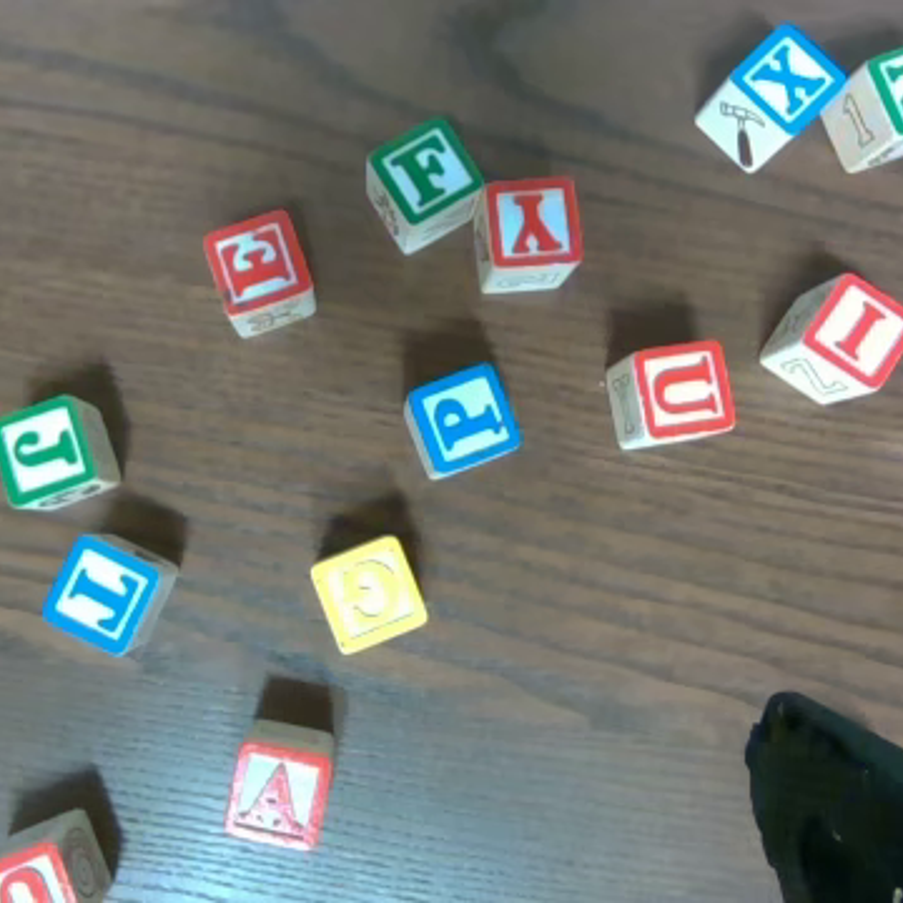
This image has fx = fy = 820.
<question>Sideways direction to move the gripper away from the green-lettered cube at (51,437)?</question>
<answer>right</answer>
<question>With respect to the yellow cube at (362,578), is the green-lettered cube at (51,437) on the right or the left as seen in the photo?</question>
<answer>left</answer>
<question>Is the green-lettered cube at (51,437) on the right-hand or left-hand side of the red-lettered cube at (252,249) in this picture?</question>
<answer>left</answer>
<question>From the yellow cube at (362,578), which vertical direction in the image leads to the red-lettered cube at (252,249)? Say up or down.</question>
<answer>up</answer>
